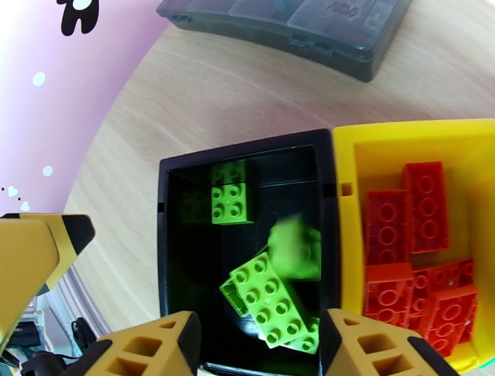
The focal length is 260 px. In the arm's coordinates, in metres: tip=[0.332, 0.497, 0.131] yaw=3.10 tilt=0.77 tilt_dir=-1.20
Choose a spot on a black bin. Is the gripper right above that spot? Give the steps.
Black bin: at (244, 146)
Going straight down, the gripper lands at: (308, 287)
Error right in the image ≈ -0.025 m
Error up in the image ≈ 0.090 m
Image right, in the arm's axes = (cos(yaw), sin(yaw)) = (cos(3.10), sin(3.10)) = (-0.999, 0.042)
Image up, in the arm's axes = (-sin(yaw), cos(yaw)) = (-0.042, -0.999)
Move = error right × image right + error up × image up = -0.025 × (-0.999, 0.042) + 0.090 × (-0.042, -0.999) = (0.021, -0.091) m
Target = tip + move = (0.332, 0.497) + (0.021, -0.091) = (0.353, 0.406) m
Distance to move = √(0.021² + (-0.091)²) = 0.093 m
Lined up (within 0.02 m)? 0.093 ≥ 0.02, so no
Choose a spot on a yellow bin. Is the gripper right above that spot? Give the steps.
Yellow bin: at (396, 132)
Going straight down, the gripper lands at: (308, 287)
Error right in the image ≈ 0.064 m
Error up in the image ≈ 0.086 m
Image right, in the arm's axes = (cos(yaw), sin(yaw)) = (cos(3.10), sin(3.10)) = (-0.999, 0.042)
Image up, in the arm's axes = (-sin(yaw), cos(yaw)) = (-0.042, -0.999)
Move = error right × image right + error up × image up = 0.064 × (-0.999, 0.042) + 0.086 × (-0.042, -0.999) = (-0.068, -0.083) m
Target = tip + move = (0.332, 0.497) + (-0.068, -0.083) = (0.264, 0.414) m
Distance to move = √((-0.068)² + (-0.083)²) = 0.107 m
Lined up (within 0.02 m)? 0.107 ≥ 0.02, so no
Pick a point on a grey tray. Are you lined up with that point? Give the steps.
Grey tray: at (296, 25)
Going straight down, the gripper lands at: (308, 287)
Error right in the image ≈ 0.016 m (measured in the arm's xy plane; from this camera angle, the point appears left of the landing spot)
Error up in the image ≈ 0.203 m
Image right, in the arm's axes = (cos(yaw), sin(yaw)) = (cos(3.10), sin(3.10)) = (-0.999, 0.042)
Image up, in the arm's axes = (-sin(yaw), cos(yaw)) = (-0.042, -0.999)
Move = error right × image right + error up × image up = 0.016 × (-0.999, 0.042) + 0.203 × (-0.042, -0.999) = (-0.025, -0.202) m
Target = tip + move = (0.332, 0.497) + (-0.025, -0.202) = (0.307, 0.295) m
Distance to move = √((-0.025)² + (-0.202)²) = 0.204 m
Lined up (within 0.02 m)? 0.204 ≥ 0.02, so no
